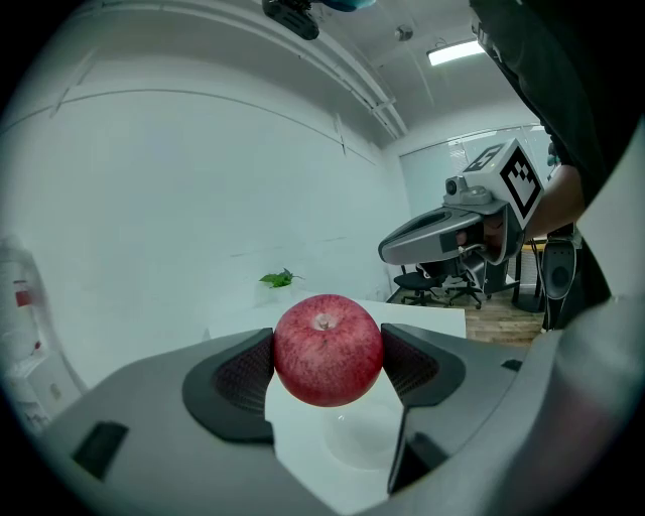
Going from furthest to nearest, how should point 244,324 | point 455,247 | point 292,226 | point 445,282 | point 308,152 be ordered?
point 445,282
point 308,152
point 292,226
point 244,324
point 455,247

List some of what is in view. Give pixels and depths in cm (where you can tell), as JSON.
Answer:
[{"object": "apple", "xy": [327, 350], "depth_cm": 6.4}, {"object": "faint white round plate", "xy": [368, 439]}]

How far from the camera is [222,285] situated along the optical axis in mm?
683

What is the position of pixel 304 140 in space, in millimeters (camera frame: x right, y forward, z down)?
(-176, 1126, -1019)

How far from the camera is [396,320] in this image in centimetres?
46.9

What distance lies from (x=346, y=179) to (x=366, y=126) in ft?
5.377

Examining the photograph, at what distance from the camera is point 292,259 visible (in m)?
0.999

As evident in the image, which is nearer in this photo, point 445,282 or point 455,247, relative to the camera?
point 455,247

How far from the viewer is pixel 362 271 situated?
1.581 m

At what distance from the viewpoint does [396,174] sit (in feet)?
7.671

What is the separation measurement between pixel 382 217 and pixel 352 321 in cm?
221.0

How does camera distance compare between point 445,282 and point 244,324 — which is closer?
point 244,324

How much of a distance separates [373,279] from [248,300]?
1.400 meters

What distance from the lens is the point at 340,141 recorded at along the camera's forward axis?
1.498 m

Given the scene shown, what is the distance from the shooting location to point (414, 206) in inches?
90.25

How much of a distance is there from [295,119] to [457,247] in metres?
1.589

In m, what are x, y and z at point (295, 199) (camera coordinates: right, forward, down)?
(-0.210, 1.040, -0.419)

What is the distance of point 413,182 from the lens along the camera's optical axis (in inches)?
87.01
